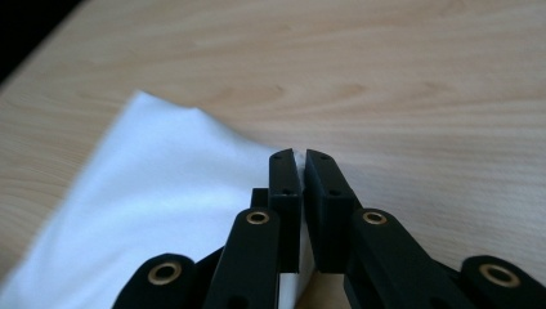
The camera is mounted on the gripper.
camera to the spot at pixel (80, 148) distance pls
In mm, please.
238

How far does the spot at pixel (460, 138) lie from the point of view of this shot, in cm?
11.6

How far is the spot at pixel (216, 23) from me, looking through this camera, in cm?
26.0

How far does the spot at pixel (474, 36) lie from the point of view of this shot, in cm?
14.0

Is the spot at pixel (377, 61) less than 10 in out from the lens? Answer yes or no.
yes

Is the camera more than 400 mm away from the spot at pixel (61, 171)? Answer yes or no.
no

